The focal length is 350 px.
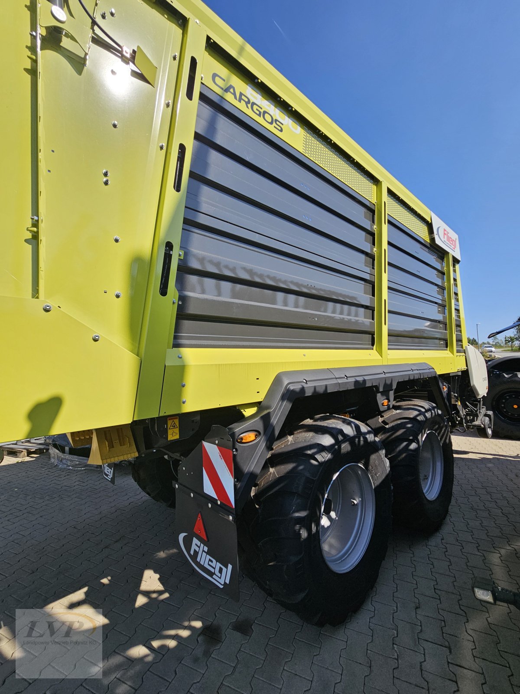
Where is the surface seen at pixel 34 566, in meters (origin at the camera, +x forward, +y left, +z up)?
(2.50, 1.62, -1.58)

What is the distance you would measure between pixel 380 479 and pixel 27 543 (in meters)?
2.83

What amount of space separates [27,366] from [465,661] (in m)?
2.39

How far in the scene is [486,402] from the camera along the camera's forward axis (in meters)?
6.50

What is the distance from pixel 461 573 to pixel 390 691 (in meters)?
1.16

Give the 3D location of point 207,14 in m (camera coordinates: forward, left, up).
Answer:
(1.48, 0.22, 1.42)

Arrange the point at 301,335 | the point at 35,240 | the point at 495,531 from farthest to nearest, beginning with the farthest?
the point at 495,531 > the point at 301,335 > the point at 35,240

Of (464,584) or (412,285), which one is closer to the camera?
(464,584)

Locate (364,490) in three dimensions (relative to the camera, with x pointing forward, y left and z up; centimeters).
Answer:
(218, -66, -90)

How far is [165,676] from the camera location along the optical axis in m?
1.64

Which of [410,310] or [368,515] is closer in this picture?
[368,515]

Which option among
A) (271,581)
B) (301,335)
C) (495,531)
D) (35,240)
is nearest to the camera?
(35,240)

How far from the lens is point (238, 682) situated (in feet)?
5.28

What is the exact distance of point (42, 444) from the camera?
2.07m

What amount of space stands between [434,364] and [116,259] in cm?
335

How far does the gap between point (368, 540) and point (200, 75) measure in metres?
2.58

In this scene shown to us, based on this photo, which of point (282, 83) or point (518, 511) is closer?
point (282, 83)

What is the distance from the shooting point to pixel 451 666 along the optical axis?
5.59 feet

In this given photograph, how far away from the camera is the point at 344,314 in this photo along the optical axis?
2441mm

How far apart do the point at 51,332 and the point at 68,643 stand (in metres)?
1.83

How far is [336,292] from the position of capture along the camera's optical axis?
7.75ft

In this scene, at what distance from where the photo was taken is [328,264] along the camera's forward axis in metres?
2.29

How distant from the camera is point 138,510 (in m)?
3.37
